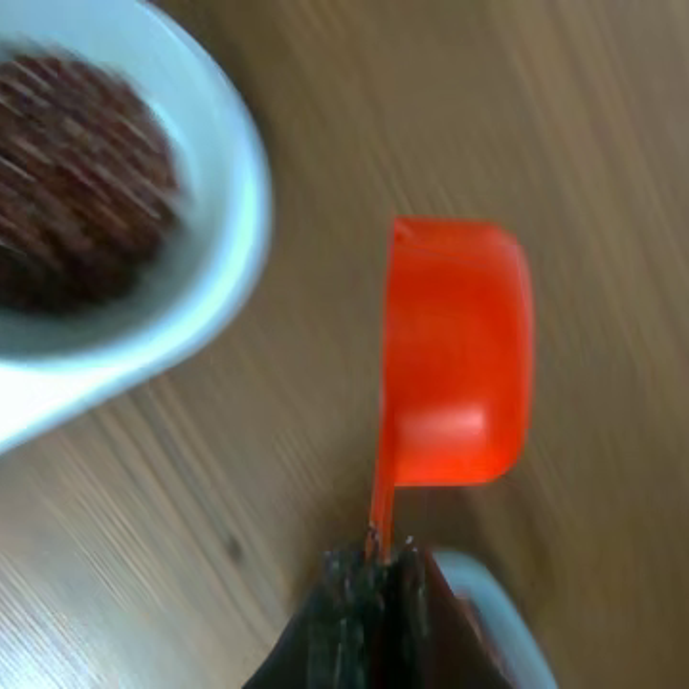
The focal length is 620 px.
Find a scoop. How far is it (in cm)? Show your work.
Pixel: (460, 322)
Edges: (383, 387), (528, 397)
Span in the image = √((528 - 383)² + (397 - 387)²) = 145 px
Physical span ≈ 2.4 cm
Depth = focal length · physical span / span in the image = 620 · 2.4 / 145 = 10.3 cm
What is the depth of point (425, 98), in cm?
31.7
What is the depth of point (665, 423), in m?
0.408
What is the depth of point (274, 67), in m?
0.287
